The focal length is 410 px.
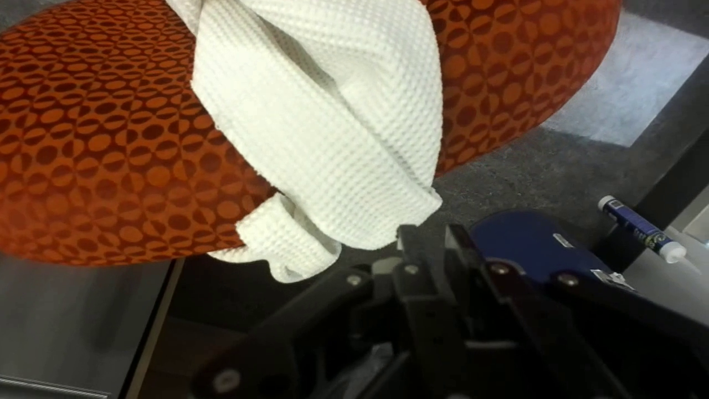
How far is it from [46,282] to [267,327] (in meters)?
0.853

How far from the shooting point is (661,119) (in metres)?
1.347

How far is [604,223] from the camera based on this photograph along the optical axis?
4.982 ft

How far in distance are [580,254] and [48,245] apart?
3.915 ft

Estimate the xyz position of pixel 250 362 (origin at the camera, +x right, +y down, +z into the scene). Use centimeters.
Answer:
(-2.3, 3.5, 8.8)

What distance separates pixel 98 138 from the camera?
9.30 inches

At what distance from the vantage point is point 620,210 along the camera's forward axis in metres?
1.336

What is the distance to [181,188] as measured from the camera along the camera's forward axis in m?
0.230

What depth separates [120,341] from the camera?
28.12 inches

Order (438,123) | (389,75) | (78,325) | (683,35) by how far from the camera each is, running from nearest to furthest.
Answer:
(389,75) < (438,123) < (78,325) < (683,35)

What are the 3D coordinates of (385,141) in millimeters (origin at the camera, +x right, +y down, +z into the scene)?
(16, -32, 218)

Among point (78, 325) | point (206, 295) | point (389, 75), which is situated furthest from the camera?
point (206, 295)

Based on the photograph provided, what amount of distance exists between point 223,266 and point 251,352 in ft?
4.864

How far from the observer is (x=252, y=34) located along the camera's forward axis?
212 mm

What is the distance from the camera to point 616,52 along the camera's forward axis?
1212mm

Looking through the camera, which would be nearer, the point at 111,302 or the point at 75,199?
the point at 75,199

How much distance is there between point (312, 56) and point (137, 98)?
0.413 feet

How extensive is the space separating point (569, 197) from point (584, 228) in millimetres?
172

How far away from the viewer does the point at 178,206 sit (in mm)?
232

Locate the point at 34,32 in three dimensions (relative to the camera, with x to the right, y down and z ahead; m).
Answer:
(-0.249, -0.130, 0.315)

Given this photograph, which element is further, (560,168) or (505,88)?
(560,168)

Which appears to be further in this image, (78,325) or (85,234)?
(78,325)

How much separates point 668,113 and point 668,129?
5.8 centimetres
